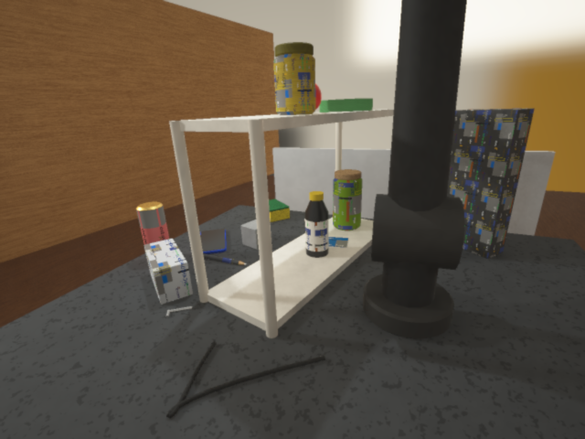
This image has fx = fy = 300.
Question: Determine the additional camera distance of the sponge at [278, 210] over the box at [168, 271]. Reply in plain English.
Answer: 380mm.

Question: From where this photo was taken, how far away is the jar at [294, 79]? Reply in plain English.
Answer: Close to 462mm.

Question: From the camera, how far is the spot at pixel [330, 228]? Reply in plain English.
Answer: About 806mm.

